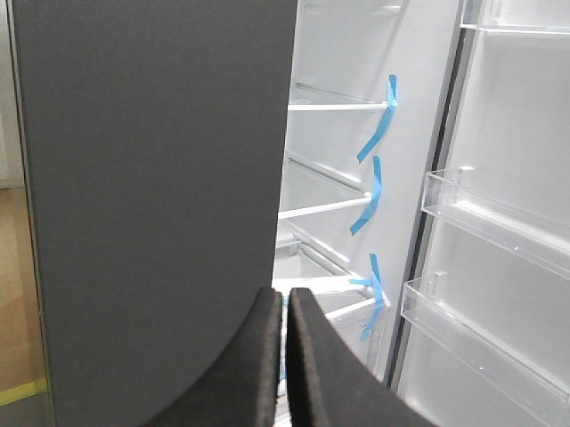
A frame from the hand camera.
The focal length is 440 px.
| pixel column 300, row 358 distance from lens | 8.4 centimeters |
| dist pixel column 78, row 328 to pixel column 400, row 335 | 73.1 centimeters |
| camera depth of pixel column 78, row 328 | 55.8 centimeters |
| point-to-point distance pixel column 300, row 358–pixel column 522, row 356 | 84.5 centimeters |
